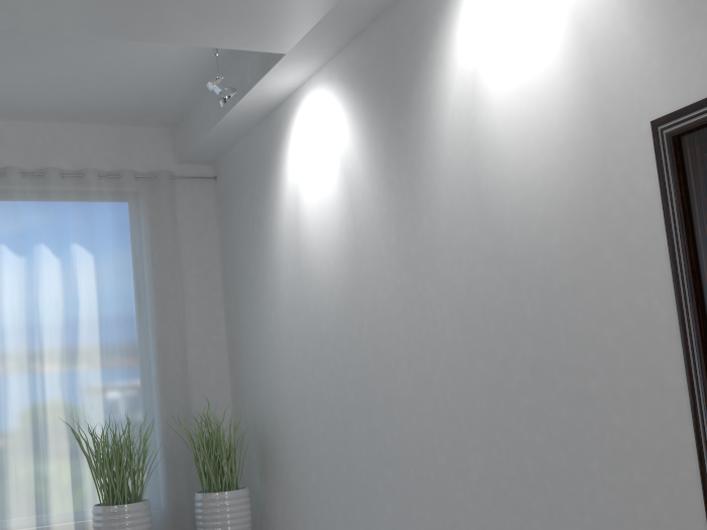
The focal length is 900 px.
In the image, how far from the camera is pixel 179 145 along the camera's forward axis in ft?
23.3

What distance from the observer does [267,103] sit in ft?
19.6

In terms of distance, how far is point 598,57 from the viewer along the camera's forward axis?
11.0 ft

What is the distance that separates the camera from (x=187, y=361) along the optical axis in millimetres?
6879

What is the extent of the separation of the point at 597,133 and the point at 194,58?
10.7 feet

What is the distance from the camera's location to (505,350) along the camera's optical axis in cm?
388

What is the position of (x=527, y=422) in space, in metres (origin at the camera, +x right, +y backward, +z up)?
(0.73, -3.76, -0.66)

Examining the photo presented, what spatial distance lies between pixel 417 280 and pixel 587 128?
136 cm

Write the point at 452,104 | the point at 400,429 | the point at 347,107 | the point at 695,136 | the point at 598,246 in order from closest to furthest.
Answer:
the point at 695,136 → the point at 598,246 → the point at 452,104 → the point at 400,429 → the point at 347,107

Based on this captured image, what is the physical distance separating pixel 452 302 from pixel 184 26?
200 centimetres

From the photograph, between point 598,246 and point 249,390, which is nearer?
point 598,246

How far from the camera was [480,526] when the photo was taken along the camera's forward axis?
13.3 feet

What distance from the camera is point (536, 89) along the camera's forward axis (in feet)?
12.1

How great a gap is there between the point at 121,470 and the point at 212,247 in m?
2.04

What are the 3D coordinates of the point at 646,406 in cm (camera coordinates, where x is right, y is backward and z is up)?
(102, -317, -50)

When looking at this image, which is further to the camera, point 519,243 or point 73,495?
point 73,495

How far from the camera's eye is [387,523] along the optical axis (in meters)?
4.83

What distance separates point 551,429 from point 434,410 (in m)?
0.87

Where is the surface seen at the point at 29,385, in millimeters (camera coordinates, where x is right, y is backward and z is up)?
(-2312, -6271, -858)

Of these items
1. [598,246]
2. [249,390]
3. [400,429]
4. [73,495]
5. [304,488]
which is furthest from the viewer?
[249,390]

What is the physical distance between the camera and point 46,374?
252 inches

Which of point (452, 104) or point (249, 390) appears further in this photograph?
point (249, 390)

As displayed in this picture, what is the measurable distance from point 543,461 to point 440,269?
108 cm
